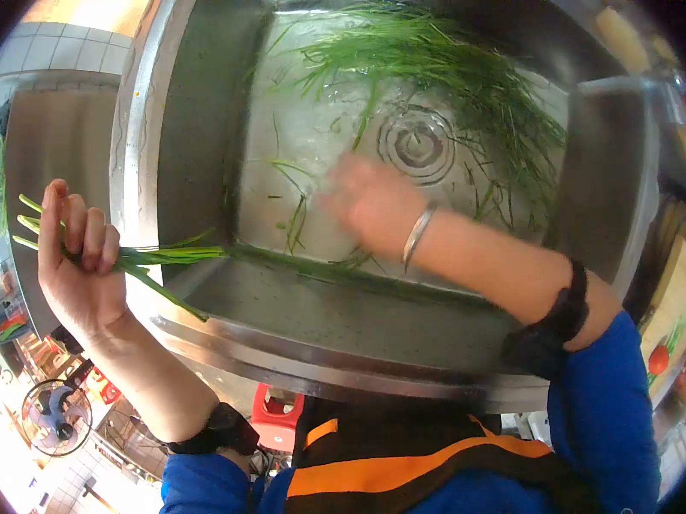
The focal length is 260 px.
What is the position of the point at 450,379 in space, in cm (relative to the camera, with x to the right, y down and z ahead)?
(11.2, 12.4, 23.4)

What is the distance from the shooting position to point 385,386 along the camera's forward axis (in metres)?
0.242

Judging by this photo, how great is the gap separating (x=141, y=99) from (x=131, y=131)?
0.035 m

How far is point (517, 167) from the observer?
0.948 ft

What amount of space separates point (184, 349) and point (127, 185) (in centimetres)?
19.7

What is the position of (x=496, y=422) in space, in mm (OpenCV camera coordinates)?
(266, 276, 325)

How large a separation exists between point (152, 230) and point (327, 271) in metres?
0.231

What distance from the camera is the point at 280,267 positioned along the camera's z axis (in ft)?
1.180

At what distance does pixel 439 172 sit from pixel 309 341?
279mm

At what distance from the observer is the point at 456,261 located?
0.634 ft

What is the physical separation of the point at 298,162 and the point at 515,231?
1.070 ft

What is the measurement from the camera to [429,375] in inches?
9.22

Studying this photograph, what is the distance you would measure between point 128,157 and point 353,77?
0.911 feet

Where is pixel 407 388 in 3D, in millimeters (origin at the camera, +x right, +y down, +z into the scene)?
(67, 135, 241)

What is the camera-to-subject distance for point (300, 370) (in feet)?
0.802

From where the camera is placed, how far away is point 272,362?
246 millimetres

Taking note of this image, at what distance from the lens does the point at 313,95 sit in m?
0.286

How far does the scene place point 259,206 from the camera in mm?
374
